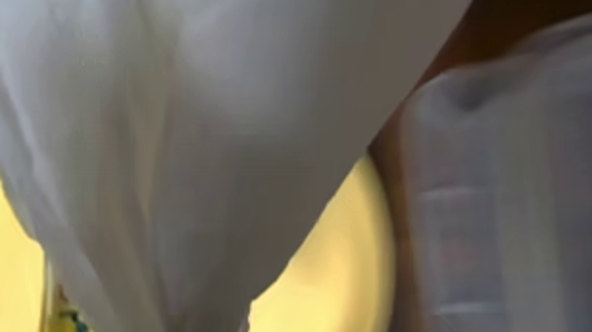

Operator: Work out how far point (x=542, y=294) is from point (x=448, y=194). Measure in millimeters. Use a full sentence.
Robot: The Euclidean distance from point (x=542, y=294) to point (x=448, y=194) measures 52 millimeters.
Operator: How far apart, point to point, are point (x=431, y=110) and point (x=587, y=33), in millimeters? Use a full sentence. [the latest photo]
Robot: The Euclidean distance from point (x=431, y=110) to point (x=587, y=33) measures 66 millimeters.
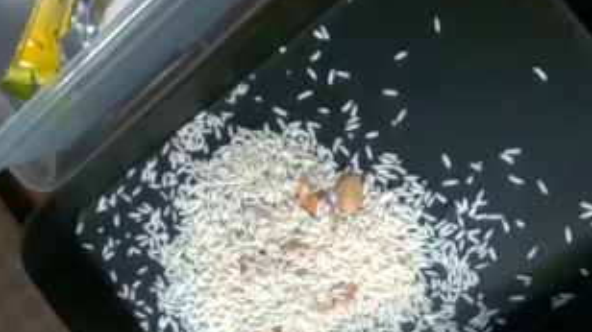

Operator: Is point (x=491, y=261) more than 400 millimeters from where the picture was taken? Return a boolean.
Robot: False
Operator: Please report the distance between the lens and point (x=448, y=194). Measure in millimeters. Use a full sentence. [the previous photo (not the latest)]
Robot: The distance from the camera to point (x=448, y=194) is 258 millimeters.
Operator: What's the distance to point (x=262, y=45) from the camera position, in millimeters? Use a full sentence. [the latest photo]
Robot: Point (x=262, y=45) appears at a camera distance of 292 millimeters.
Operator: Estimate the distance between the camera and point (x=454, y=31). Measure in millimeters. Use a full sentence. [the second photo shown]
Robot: Point (x=454, y=31) lies at roughly 282 millimeters from the camera.
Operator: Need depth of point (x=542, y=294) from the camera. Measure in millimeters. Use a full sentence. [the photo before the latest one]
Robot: The photo places point (x=542, y=294) at a depth of 260 millimeters.
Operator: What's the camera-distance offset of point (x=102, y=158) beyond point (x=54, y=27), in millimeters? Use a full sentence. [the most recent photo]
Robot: Point (x=102, y=158) is more remote from the camera than point (x=54, y=27) by 46 millimeters.
